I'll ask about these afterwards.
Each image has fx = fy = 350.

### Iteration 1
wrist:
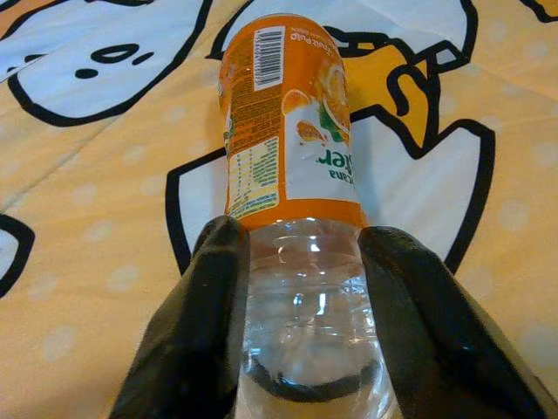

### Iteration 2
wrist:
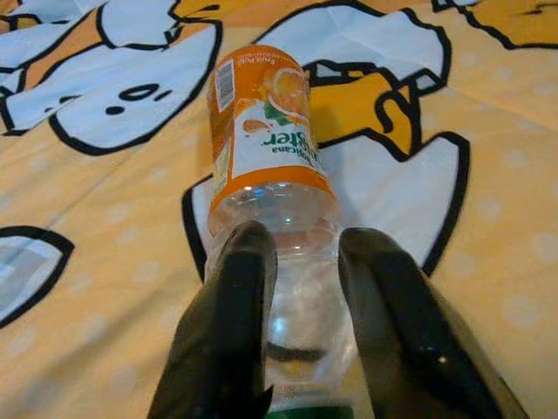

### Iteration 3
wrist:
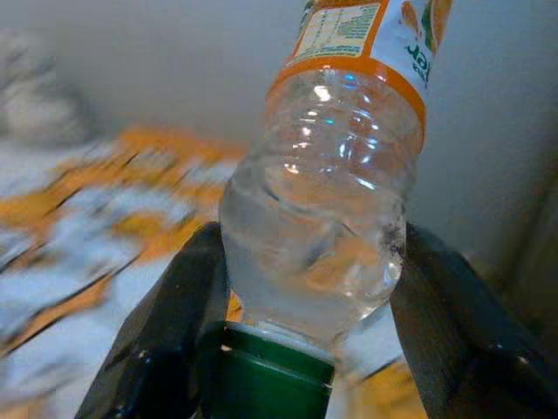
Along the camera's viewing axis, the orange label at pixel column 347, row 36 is 11.1 cm out.
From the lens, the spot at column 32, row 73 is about 96.0 cm away.
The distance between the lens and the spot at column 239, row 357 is 7.7 cm.
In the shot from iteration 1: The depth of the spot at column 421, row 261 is 7.3 cm.
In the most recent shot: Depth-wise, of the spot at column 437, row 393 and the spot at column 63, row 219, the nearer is the spot at column 437, row 393.
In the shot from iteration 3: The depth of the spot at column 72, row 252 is 49.0 cm.
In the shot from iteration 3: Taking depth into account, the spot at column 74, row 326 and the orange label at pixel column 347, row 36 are 39.2 cm apart.
